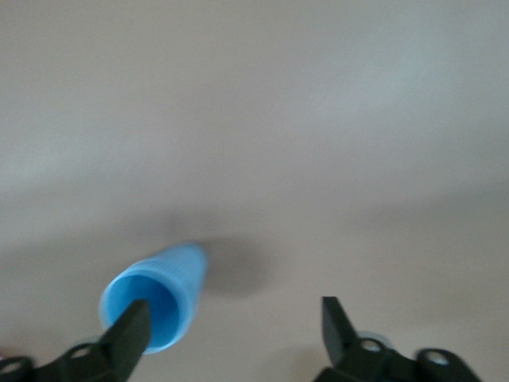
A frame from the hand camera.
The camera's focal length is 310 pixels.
L/R offset to the cup from the tips, in cm?

9.2 left

The cup: still ahead of the fingertips after they advance 30 cm in the direction they face? (Y/N)

N

